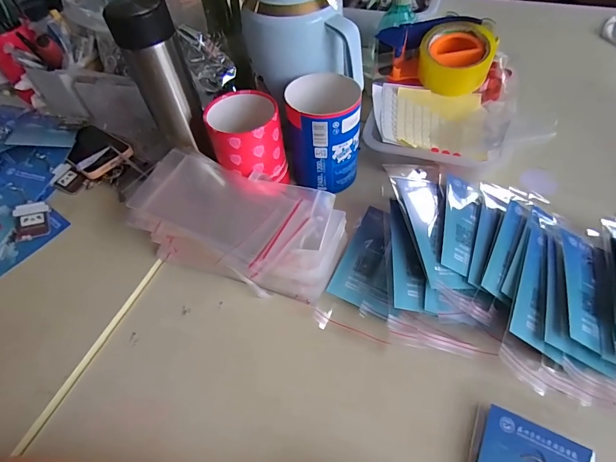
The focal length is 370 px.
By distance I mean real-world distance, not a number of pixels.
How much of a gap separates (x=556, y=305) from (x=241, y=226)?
0.324 m

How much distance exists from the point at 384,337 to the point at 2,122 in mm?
665

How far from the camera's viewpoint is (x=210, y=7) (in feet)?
1.682

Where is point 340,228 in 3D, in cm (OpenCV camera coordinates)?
(3.7, -0.2, 41.8)

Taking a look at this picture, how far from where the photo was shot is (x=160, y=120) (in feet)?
1.512

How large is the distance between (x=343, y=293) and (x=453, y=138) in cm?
25.2

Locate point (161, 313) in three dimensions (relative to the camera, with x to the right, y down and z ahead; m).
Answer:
(-0.162, 0.091, 0.413)

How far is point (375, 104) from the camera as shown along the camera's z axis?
1.661ft

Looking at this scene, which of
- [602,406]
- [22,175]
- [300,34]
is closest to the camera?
[602,406]

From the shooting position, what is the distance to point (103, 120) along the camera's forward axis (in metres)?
0.571

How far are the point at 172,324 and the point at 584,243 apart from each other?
474mm

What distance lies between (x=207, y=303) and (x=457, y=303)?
26.7 centimetres

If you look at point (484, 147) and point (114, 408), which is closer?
point (114, 408)

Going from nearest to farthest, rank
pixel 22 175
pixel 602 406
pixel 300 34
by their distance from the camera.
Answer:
pixel 602 406 < pixel 300 34 < pixel 22 175

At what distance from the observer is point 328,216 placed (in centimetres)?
40.9

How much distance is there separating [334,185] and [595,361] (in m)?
0.330

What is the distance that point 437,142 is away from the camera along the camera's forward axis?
472 mm

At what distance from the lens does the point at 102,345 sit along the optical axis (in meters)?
0.397

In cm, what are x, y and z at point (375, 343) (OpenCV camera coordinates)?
(7.1, 11.6, 37.9)

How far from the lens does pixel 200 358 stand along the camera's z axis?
386 millimetres

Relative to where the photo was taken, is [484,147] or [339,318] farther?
[484,147]

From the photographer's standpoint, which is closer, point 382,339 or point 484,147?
point 382,339

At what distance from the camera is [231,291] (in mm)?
423
